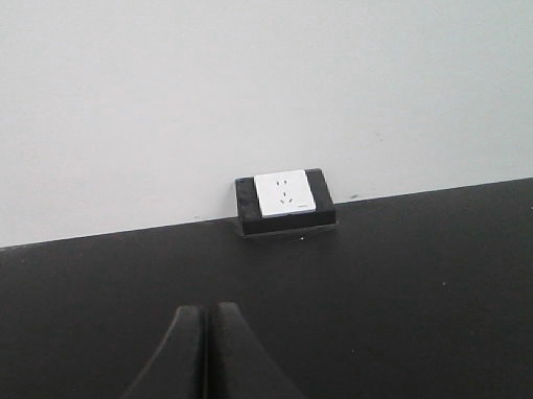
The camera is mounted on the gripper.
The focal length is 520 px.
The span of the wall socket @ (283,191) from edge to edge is 8.5 cm.
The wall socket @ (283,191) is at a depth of 83.0 cm.
